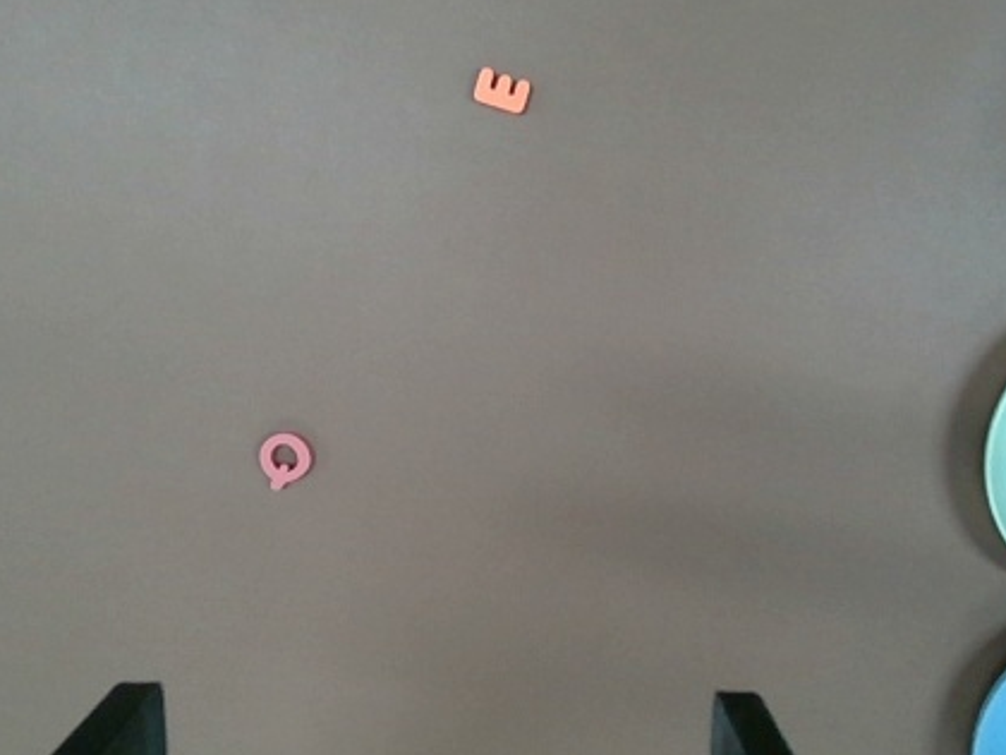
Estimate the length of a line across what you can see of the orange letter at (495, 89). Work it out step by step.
Real span ~ 3.5 cm
Edge pixels: (474, 82), (529, 101)
Span in the image = sqrt((529 - 474)**2 + (101 - 82)**2) = 58 px
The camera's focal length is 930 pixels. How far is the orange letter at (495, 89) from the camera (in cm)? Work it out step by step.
Distance from the camera = focal length * real span / span in the image = 930 * 3.5 / 58 = 56.1 cm
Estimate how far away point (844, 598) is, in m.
0.628
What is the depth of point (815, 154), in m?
0.580
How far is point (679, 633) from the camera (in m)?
0.631
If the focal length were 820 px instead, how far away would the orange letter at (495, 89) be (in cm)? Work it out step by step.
Distance from the camera = focal length * real span / span in the image = 820 * 3.5 / 58 = 49.5 cm
